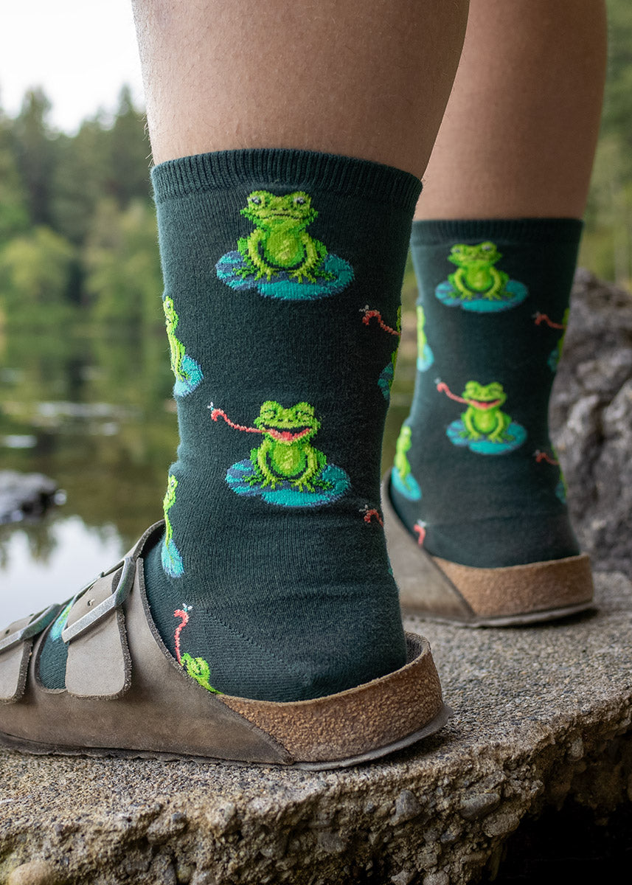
closer one? the sandal buckle near <106, 602> / the brown sandal near <482, 584>
Answer in a sentence.
Answer: It's the sandal buckle.
Tell me the distance from the camera to the surface at <477, 511>. Roughly is fine. Tell me briefly.
Answer: Roughly 71 centimetres from the viewpoint.
Estimate how far from the lens the frog pattern sock near <274, 423> is. Roughly is fine. Tell me briefly.
Answer: About 51 centimetres.
Find the distance between the sandal strap near <102, 631> and the camera. Roughly is fine. Tell me briefly.
Answer: Maybe 53 centimetres.
How far is the sock cuff near <284, 174> from me, looking through this camera? Roughly is fine. Answer in a sentence.
Answer: It's about 50 centimetres away.
In three-dimensional space, how far apart are the brown sandal near <482, 584> and the sandal strap near <102, 631>? Roughly is fine. Answer in a sentence.
Answer: That's roughly 24 centimetres.
I'd like the distance from the camera to the surface at <315, 749>. Roughly is fine. Answer in a sentence.
Answer: That's 51 centimetres.
